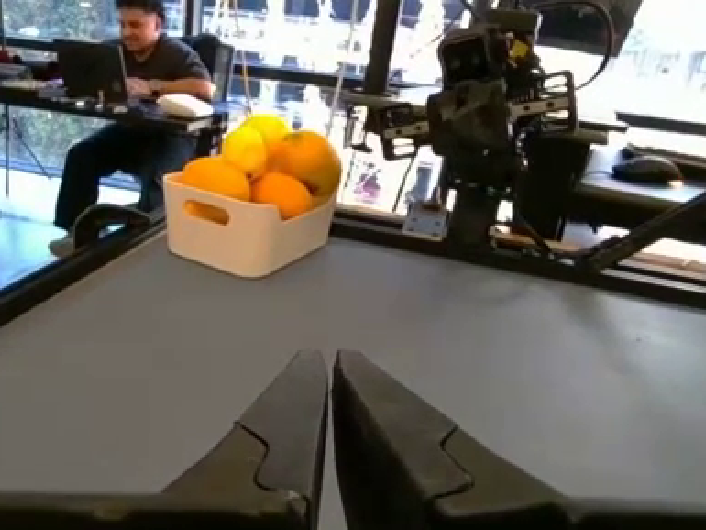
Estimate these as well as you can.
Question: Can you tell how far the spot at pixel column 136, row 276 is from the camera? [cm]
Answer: approx. 56.4 cm

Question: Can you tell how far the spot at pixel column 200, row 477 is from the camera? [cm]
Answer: approx. 6.1 cm

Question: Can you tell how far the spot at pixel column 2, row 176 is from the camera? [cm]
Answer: approx. 333.0 cm

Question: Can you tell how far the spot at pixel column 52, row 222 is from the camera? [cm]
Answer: approx. 307.4 cm

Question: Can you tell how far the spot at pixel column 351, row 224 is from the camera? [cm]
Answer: approx. 77.8 cm

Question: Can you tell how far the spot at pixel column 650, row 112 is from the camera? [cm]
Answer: approx. 311.1 cm

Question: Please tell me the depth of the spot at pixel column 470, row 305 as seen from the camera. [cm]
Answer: approx. 62.9 cm

